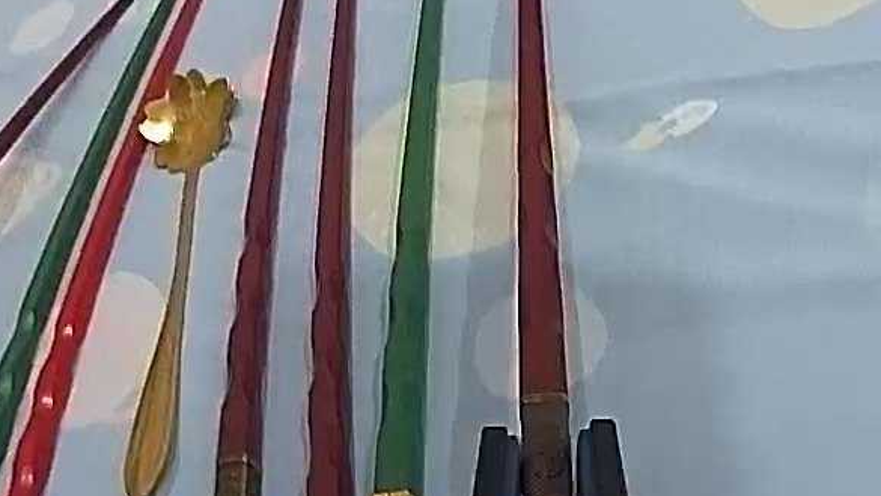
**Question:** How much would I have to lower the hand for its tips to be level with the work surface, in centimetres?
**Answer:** 2.1

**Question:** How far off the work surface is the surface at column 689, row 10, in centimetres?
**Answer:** 0.0

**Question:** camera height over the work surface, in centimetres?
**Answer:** 14.2

